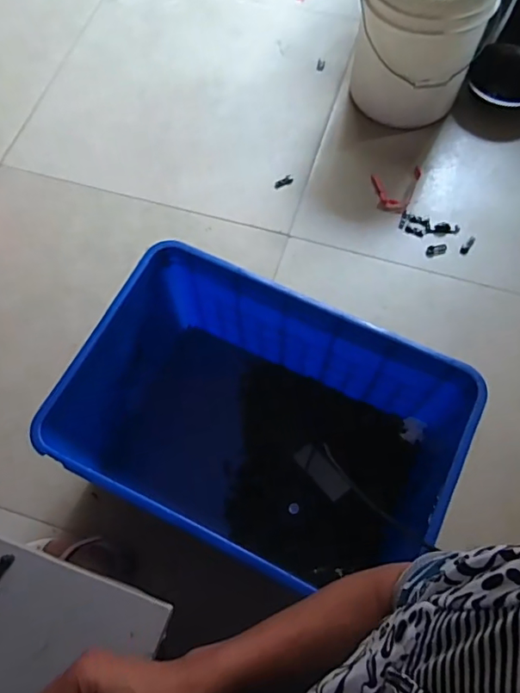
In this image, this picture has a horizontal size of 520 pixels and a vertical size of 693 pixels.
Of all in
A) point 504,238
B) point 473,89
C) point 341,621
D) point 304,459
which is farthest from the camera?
point 473,89

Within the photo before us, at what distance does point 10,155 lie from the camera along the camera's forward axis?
142.4 centimetres

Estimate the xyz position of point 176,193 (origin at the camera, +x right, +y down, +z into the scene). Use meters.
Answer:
(-0.221, -0.399, 1.348)

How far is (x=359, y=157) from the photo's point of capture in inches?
54.43

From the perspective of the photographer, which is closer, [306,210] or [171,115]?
[306,210]

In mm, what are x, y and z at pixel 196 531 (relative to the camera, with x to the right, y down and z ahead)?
(-89, 263, 690)

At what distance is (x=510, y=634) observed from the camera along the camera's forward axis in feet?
0.667

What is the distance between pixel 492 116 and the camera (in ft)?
4.787

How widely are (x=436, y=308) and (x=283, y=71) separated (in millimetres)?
884

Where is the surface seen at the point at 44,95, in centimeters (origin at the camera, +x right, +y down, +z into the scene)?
(-62.8, -72.5, 151.4)

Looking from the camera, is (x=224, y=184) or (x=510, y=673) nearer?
(x=510, y=673)

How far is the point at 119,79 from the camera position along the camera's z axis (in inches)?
60.02

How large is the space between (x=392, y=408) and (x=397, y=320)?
0.293 m

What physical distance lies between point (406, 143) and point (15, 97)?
1.128 metres

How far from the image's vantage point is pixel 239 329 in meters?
1.022

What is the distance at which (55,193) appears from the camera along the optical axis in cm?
137.8

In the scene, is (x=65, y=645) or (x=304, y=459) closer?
(x=65, y=645)

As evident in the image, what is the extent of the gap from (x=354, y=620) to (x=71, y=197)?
1292mm

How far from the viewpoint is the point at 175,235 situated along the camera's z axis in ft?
4.248

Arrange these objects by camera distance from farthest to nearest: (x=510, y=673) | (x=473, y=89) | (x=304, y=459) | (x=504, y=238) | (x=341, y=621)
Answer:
1. (x=473, y=89)
2. (x=504, y=238)
3. (x=304, y=459)
4. (x=341, y=621)
5. (x=510, y=673)

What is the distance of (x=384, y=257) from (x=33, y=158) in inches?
38.95

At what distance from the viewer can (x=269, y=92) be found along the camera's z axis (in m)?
1.512

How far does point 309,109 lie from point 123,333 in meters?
0.954
